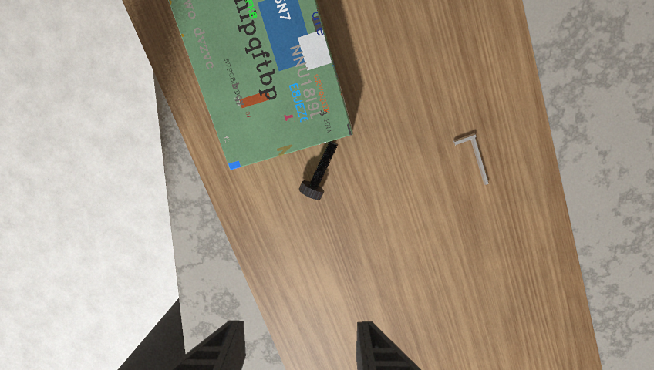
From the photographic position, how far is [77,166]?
1162 mm

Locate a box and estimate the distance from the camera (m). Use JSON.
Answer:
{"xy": [264, 75], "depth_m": 0.307}

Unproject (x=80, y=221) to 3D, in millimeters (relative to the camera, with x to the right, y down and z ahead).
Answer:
(-826, 123, 1210)

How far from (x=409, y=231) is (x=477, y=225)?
68mm

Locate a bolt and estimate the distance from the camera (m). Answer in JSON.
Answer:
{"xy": [318, 174], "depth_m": 0.345}

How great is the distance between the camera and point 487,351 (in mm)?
398

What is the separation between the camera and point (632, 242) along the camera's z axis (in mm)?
357

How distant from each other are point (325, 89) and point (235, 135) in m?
0.09

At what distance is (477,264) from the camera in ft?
1.23

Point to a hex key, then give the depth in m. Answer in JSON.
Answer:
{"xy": [477, 153], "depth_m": 0.342}

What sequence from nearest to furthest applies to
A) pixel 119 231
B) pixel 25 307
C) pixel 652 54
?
pixel 652 54 → pixel 119 231 → pixel 25 307

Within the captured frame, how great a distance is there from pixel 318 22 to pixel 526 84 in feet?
0.64

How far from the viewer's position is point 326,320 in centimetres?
40.3

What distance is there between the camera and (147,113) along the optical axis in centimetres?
110.3

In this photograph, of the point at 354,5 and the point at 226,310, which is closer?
the point at 354,5

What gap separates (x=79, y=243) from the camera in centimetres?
123.0

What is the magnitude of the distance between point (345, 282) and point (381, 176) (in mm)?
122

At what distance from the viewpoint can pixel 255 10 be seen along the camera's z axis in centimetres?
29.5

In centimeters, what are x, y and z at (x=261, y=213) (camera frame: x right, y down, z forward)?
(-6.9, 2.9, 37.7)

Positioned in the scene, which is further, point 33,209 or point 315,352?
point 33,209
